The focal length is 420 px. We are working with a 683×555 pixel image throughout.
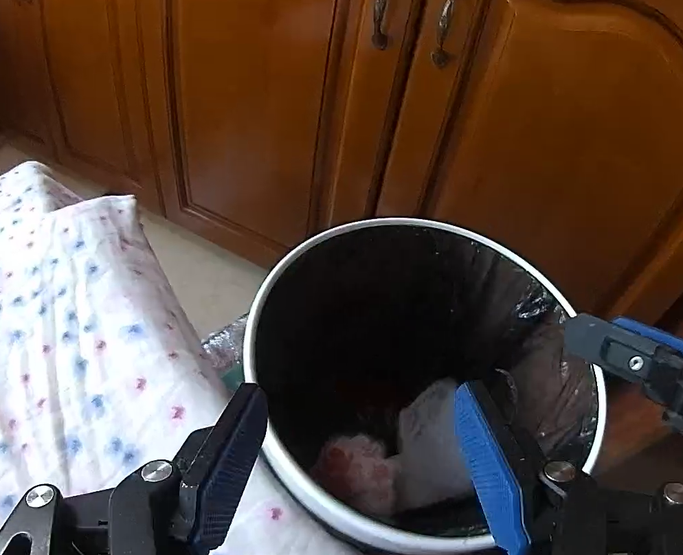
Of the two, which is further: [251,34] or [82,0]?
[82,0]

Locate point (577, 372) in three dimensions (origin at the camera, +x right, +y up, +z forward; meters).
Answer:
(0.143, -0.058, 0.225)

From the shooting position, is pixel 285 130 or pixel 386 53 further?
pixel 285 130

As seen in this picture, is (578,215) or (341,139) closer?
(578,215)

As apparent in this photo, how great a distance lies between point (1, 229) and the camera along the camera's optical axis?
12.87 inches

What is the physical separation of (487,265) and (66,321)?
0.272m

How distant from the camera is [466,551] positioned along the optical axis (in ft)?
0.455

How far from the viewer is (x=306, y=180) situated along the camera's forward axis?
62.1 centimetres

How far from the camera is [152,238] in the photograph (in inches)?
34.69

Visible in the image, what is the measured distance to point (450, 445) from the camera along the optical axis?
26.5 cm

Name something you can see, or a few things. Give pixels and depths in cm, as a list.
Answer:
- black plastic bag (266, 304): 21.1 cm
- dotted white quilted cloth (34, 326): 20.7 cm

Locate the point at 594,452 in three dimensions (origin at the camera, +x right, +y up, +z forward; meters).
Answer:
(0.125, -0.088, 0.171)

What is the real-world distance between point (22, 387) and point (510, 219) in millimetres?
533

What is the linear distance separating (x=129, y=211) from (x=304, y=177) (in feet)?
1.138

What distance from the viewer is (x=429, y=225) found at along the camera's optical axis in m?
0.271

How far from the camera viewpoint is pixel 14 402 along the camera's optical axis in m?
0.175

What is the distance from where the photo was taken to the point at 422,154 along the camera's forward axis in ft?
1.671

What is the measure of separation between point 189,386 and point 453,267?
186 millimetres
